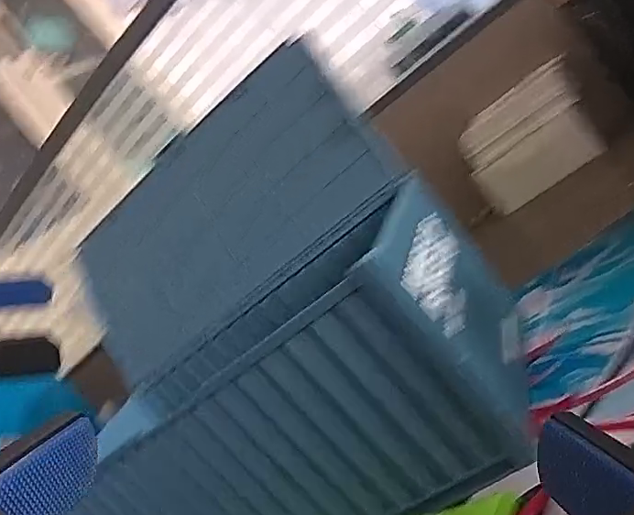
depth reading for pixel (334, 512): 244 mm.
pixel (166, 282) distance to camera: 372 mm.
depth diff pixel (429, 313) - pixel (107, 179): -554 mm.
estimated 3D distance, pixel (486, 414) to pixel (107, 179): 647 mm.
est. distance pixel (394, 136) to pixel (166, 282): 257 mm.
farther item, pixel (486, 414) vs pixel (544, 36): Pixel (544, 36).
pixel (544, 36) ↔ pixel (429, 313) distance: 342 mm.
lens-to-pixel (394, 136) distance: 551 mm.
